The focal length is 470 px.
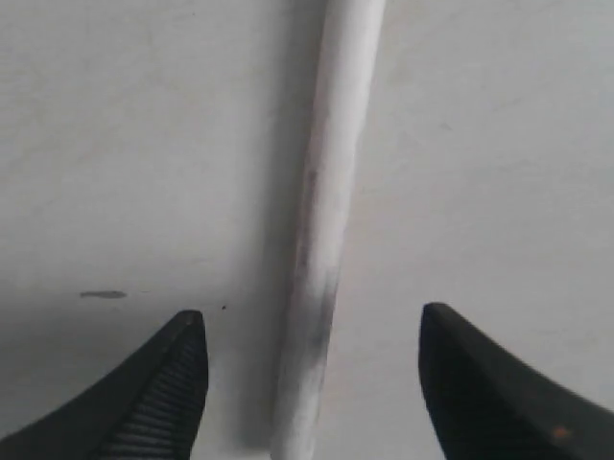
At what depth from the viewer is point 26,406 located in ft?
0.528

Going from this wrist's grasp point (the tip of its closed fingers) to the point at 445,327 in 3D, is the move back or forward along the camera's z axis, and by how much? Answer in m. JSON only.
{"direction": "back", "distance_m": 0.019}

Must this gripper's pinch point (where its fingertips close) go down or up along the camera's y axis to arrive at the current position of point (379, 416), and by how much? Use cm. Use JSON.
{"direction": "down", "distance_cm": 3.7}

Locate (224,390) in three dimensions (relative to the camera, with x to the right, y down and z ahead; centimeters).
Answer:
(-2.7, 6.0, 16.0)

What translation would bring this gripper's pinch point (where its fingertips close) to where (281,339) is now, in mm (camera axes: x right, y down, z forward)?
(-9, 8, 35)

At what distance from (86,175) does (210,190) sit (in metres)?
0.035

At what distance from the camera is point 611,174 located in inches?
5.51

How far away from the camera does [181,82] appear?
13.1 cm

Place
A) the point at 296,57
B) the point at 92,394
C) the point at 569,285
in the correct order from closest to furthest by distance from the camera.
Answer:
the point at 92,394, the point at 296,57, the point at 569,285

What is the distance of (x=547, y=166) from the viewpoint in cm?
13.9

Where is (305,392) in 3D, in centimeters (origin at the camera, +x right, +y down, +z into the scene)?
(0.0, 5.9, 15.6)

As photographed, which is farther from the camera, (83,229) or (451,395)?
(83,229)

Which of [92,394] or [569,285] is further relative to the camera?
[569,285]

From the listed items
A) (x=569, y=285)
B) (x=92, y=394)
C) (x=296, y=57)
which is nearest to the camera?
(x=92, y=394)

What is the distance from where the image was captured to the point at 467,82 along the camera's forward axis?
0.431 feet

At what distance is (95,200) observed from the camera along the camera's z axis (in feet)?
0.459

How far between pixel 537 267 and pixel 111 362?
5.50 inches

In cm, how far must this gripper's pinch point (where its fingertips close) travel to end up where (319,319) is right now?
2.4

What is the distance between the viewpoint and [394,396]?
6.39 inches

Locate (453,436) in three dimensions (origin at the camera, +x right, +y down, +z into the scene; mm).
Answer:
(31, 47, 99)

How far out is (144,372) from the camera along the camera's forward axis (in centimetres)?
8.7

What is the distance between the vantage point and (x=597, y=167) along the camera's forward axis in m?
0.139

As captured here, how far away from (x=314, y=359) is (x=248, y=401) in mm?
31

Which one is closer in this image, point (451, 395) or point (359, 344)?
point (451, 395)

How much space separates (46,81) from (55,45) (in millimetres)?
10

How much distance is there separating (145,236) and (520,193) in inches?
4.44
